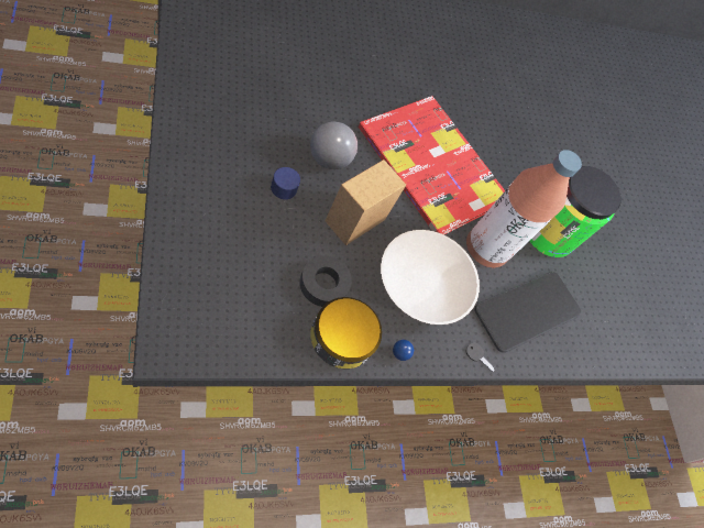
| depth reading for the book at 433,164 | 96.4 cm |
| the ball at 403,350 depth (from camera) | 79.6 cm |
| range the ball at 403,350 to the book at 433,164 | 31.3 cm |
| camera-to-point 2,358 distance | 138.6 cm |
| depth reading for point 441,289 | 87.7 cm |
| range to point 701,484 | 170.6 cm |
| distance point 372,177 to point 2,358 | 101.7 cm |
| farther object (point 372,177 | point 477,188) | Point 477,188 |
